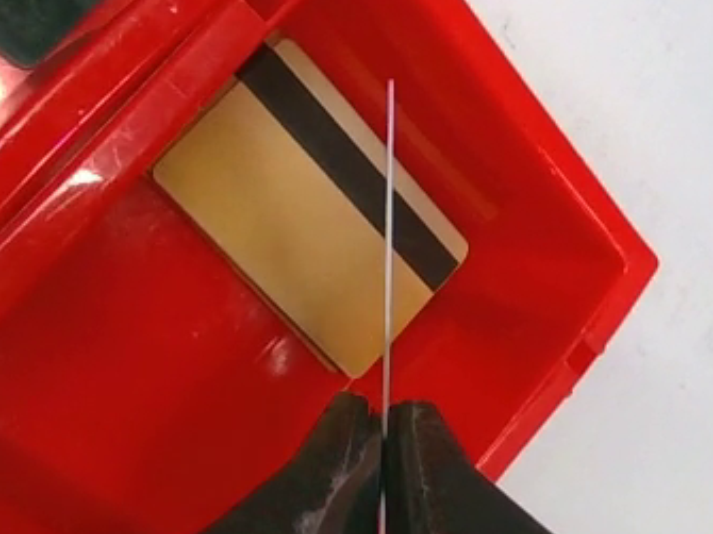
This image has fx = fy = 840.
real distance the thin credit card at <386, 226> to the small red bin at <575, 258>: 0.057 m
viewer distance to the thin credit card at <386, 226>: 0.244 m
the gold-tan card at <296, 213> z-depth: 0.234 m
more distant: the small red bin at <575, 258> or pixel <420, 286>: Pixel <420, 286>
